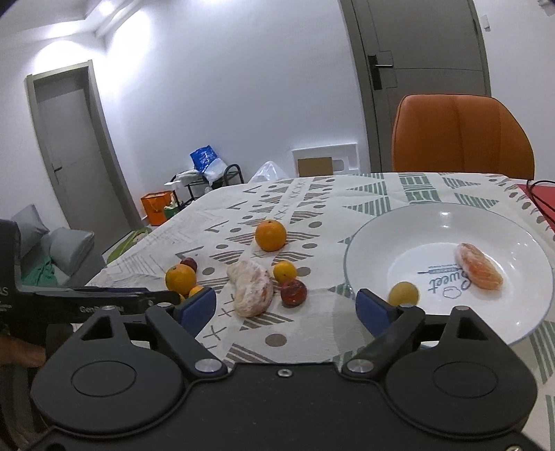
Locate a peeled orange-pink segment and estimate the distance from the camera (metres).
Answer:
(478, 266), 0.188 metres

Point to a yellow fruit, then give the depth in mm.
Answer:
(403,293), 189 mm

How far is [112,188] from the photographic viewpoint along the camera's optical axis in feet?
7.593

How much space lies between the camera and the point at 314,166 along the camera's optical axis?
1.743 m

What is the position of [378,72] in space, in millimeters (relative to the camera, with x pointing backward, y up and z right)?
(-1317, 970, 577)

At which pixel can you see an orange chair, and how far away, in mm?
(461, 135), 606 mm

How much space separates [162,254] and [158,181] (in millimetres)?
2347

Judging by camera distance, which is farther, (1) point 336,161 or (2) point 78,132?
(2) point 78,132

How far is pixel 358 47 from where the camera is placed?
1.272 metres

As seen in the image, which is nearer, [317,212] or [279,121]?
[317,212]

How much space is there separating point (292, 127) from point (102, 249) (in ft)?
7.221

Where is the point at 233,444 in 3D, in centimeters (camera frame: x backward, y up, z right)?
(-3.3, -3.8, -0.9)

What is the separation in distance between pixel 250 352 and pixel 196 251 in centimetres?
20.3

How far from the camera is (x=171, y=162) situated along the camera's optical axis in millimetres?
2219

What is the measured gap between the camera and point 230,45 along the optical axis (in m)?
1.503

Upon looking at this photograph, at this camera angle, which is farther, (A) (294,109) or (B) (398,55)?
(A) (294,109)

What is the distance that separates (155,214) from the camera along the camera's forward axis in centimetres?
241.3

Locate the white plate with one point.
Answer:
(520, 322)

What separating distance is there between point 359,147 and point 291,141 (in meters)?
0.482

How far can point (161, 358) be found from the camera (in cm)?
5.5

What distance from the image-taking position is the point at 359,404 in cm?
4.3
